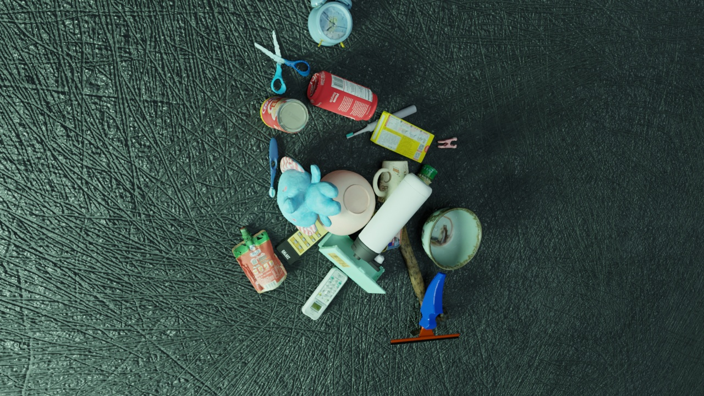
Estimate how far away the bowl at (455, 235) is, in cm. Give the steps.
Edge pixels: (451, 208), (451, 270)
Physical size across the view ≈ 15.8 cm
Size in pixels = 270 - 208 = 62 px
Focal length ≈ 500 px
Depth = focal length * physical size / size in pixels = 500 * 15.8 / 62 = 127.4 cm
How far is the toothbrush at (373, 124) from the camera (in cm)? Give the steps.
Edge pixels: (346, 137), (416, 107)
Physical size across the view ≈ 17.8 cm
Size in pixels = sqrt((416 - 346)^2 + (137 - 107)^2) = 76 px
Depth = focal length * physical size / size in pixels = 500 * 17.8 / 76 = 117.1 cm
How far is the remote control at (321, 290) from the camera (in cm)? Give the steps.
Edge pixels: (341, 271), (307, 316)
Physical size across the view ≈ 13.6 cm
Size in pixels = sqrt((341 - 307)^2 + (316 - 271)^2) = 56 px
Depth = focal length * physical size / size in pixels = 500 * 13.6 / 56 = 121.4 cm
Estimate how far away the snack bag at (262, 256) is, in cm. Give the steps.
Edge pixels: (242, 227), (273, 289)
Physical size across the view ≈ 15.4 cm
Size in pixels = sqrt((273 - 242)^2 + (289 - 227)^2) = 69 px
Depth = focal length * physical size / size in pixels = 500 * 15.4 / 69 = 111.6 cm
